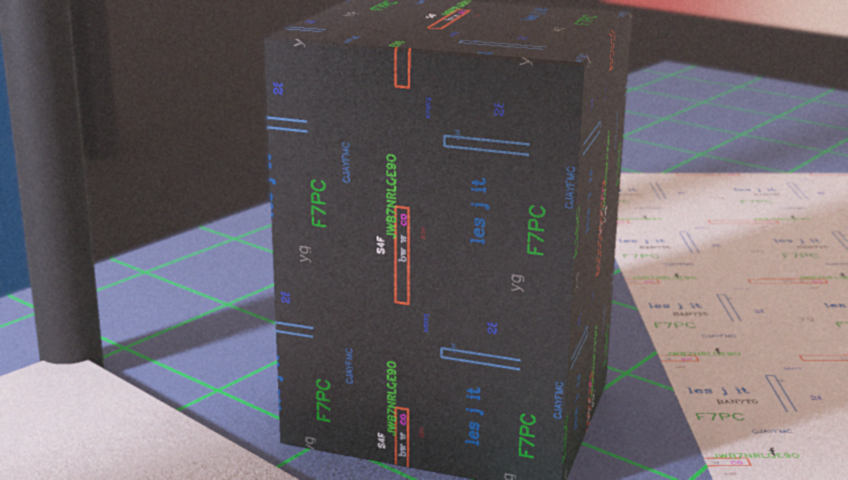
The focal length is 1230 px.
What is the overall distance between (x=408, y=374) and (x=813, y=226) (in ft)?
0.87

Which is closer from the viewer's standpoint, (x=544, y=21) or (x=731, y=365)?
(x=544, y=21)

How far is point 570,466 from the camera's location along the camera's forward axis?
13.82 inches

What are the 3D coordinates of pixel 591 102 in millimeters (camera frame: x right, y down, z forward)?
(42, -35, 311)

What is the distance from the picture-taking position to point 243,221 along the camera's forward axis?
0.54 m

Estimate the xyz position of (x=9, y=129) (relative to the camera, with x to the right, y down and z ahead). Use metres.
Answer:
(-0.599, -0.160, 1.782)

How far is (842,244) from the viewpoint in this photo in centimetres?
51.9

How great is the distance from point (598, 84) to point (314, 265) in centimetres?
9.1

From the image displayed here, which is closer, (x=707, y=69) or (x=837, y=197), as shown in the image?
(x=837, y=197)

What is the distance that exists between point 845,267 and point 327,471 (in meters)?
0.25

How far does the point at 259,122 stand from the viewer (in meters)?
3.57

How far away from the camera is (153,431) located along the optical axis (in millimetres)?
357

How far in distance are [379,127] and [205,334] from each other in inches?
5.77

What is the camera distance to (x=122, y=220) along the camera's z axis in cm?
281.4

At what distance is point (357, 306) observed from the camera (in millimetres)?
340

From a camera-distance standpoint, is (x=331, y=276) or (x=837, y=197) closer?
(x=331, y=276)

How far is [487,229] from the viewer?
1.048ft
